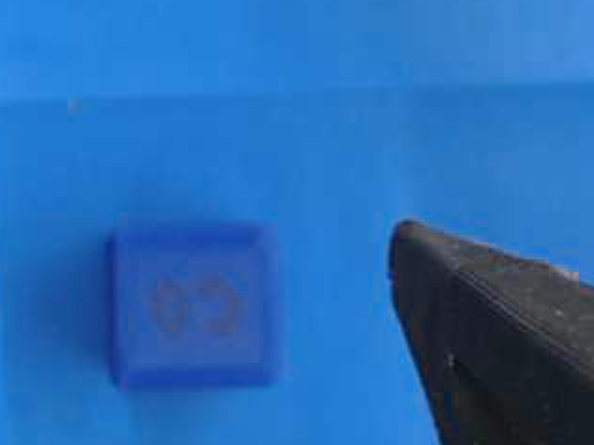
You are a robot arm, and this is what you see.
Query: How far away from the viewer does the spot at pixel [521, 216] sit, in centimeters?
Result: 33.8 cm
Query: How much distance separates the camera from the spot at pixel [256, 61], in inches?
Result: 12.9 in
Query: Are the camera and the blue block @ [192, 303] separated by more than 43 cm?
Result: no
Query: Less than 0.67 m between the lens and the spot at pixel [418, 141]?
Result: yes
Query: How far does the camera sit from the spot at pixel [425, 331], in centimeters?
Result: 15.3 cm
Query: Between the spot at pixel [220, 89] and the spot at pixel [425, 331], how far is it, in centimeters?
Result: 18.4 cm
